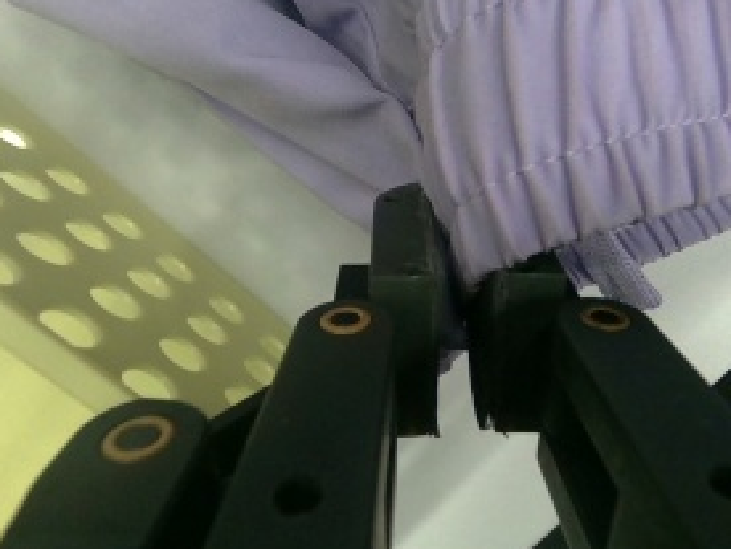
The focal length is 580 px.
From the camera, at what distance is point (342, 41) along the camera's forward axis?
11.8 cm

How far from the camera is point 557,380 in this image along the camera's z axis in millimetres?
79

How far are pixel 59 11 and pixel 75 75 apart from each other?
1.32 inches

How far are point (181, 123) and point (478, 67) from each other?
95 mm

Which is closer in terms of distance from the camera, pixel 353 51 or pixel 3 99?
pixel 353 51

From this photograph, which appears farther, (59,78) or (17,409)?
(17,409)

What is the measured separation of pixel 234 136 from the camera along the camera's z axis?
0.501 ft

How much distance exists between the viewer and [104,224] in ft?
0.430

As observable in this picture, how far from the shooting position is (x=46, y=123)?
0.153 m

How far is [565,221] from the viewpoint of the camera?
7.9cm

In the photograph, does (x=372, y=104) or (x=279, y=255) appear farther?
(x=279, y=255)

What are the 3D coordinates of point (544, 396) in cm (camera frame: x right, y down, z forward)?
(2.7, 1.8, 8.5)

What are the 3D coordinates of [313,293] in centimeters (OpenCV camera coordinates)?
(-1.4, 0.5, 16.2)

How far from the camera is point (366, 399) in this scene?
0.064m

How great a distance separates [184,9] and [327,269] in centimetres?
7.3

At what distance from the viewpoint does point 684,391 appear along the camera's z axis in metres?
0.061

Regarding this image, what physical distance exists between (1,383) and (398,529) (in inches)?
4.87

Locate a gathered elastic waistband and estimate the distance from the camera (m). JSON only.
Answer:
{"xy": [700, 99], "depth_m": 0.074}
